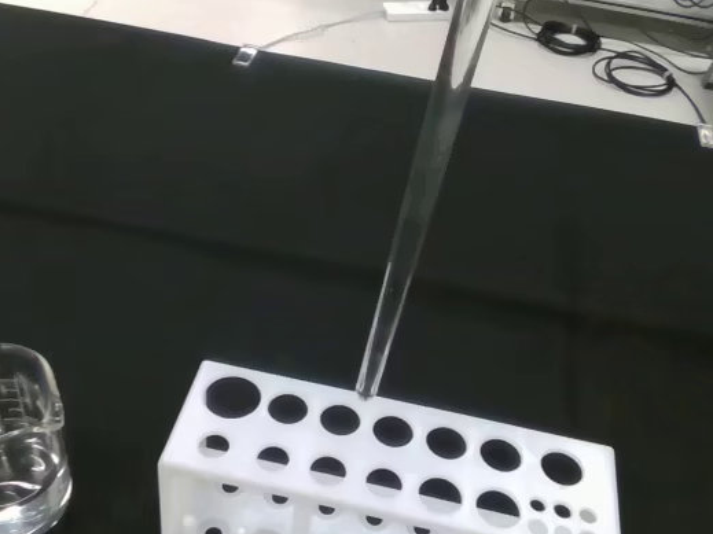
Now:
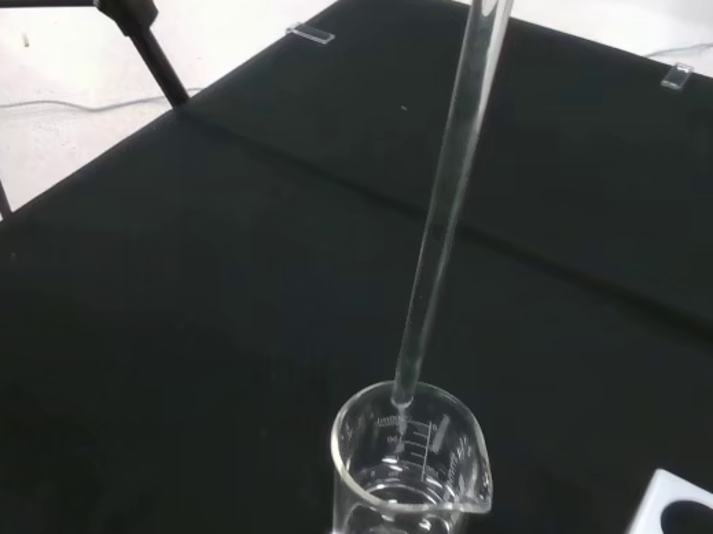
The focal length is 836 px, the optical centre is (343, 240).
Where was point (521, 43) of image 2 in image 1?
[105, 42]
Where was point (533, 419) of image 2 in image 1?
[134, 359]
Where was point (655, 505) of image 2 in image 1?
[201, 387]
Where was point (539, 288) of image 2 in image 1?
[134, 252]
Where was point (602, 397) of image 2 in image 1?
[192, 327]
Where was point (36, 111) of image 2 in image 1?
out of view
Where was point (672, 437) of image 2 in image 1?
[249, 344]
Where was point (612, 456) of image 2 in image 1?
hidden
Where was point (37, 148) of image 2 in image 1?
out of view
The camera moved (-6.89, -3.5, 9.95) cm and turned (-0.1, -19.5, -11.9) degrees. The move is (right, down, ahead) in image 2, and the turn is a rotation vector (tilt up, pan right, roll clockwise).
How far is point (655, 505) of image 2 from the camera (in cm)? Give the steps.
Same point in image 1: (201, 387)
Lens distortion: small
Without the rotation = (201, 387) rotated by (0.1, 19.5, 11.9) degrees = (459, 382)
Disparity in x = 459 − 655 = -196 px
Pixels from centre = 459 − 343 = 116 px
Depth = (focal length × move right − pixels from centre × move ahead) ÷ disparity = (836 × (-6.89) − 116 × 9.95) ÷ (-196) = (-5760.04 − 1154.2) ÷ (-196) = -6914.24 ÷ (-196) = 35.3 cm
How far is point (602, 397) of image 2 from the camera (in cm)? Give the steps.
Same point in image 1: (192, 327)
Lens distortion: small
Without the rotation = (192, 327) rotated by (0.1, 19.5, 11.9) degrees = (463, 322)
Disparity in x = 463 − 602 = -139 px
Pixels from centre = 463 − 343 = 120 px
Depth = (focal length × move right − pixels from centre × move ahead) ÷ disparity = (836 × (-6.89) − 120 × 9.95) ÷ (-139) = (-5760.04 − 1194) ÷ (-139) = -6954.04 ÷ (-139) = 50.0 cm
